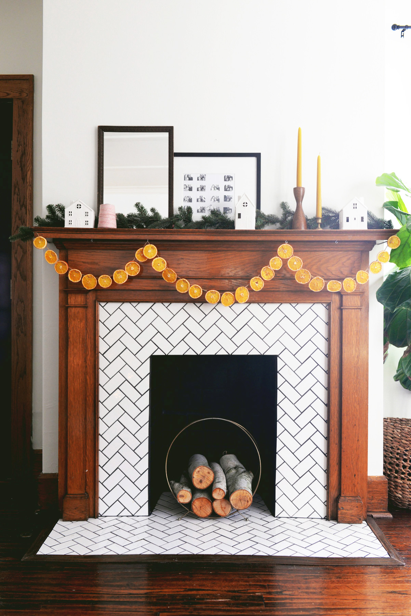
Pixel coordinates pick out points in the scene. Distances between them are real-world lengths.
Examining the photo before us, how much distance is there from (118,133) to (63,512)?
1.94 m

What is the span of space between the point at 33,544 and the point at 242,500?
1.00m

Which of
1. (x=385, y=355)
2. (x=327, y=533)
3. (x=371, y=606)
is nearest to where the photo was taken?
(x=371, y=606)

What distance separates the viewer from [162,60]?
2174 mm

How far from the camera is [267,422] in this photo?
236 cm

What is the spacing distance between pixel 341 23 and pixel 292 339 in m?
1.64

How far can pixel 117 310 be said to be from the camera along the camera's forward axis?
215cm

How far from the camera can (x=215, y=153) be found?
2.18m

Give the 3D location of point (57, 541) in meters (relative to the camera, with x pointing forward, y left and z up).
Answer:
(1.93, 0.67, -1.06)

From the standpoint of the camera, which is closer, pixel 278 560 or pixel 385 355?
pixel 278 560

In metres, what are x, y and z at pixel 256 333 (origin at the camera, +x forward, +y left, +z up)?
(2.16, -0.26, -0.13)

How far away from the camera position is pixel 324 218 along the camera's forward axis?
218cm

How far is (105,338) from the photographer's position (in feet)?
7.07

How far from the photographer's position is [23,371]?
267cm

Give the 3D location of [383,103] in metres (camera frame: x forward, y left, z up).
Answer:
(2.19, -0.92, 1.06)

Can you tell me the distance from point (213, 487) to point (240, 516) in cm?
21

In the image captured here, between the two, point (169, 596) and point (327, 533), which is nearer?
point (169, 596)

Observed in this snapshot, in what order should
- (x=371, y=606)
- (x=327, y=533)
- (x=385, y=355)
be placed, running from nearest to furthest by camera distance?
(x=371, y=606) → (x=327, y=533) → (x=385, y=355)

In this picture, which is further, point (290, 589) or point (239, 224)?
point (239, 224)

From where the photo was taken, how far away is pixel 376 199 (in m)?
2.22

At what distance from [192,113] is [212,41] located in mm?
374

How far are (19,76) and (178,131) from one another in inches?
47.8

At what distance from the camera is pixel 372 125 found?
2.20 meters
